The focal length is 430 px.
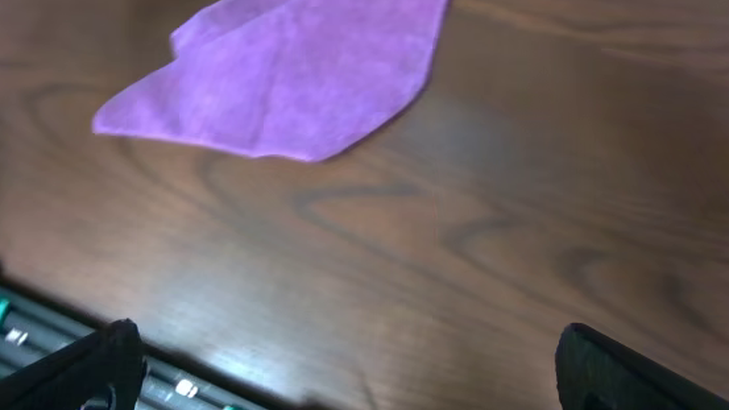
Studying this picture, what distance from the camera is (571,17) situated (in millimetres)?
403

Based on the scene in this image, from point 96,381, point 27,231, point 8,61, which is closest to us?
point 96,381

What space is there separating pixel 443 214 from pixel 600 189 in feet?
0.43

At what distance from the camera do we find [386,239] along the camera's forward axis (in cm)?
36.7

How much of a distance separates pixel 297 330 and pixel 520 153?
24.3 centimetres

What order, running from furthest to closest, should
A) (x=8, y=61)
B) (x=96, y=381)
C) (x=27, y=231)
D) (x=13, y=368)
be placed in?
(x=8, y=61) → (x=27, y=231) → (x=13, y=368) → (x=96, y=381)

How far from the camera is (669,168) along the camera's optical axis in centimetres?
36.7

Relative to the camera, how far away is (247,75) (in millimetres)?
401

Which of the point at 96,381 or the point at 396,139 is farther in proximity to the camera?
the point at 396,139

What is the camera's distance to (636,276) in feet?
1.14

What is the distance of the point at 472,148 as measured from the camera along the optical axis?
1.246 ft

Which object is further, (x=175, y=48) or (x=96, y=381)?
(x=175, y=48)

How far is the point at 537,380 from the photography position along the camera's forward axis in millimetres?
336

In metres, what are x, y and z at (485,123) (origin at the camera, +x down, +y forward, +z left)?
(-0.073, 0.385, -0.107)

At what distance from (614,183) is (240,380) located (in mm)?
351

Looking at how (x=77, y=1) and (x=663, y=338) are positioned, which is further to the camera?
(x=77, y=1)

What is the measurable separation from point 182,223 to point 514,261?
0.953 feet

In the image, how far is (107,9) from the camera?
43.8cm

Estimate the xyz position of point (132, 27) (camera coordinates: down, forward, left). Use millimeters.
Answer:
(-186, 430, 242)

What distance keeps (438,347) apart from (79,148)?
382mm

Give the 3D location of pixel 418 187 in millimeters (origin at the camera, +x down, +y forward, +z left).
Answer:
(-15, 375, -47)

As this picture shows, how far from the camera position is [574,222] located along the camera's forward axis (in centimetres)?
36.1

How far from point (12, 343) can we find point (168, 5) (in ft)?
1.14
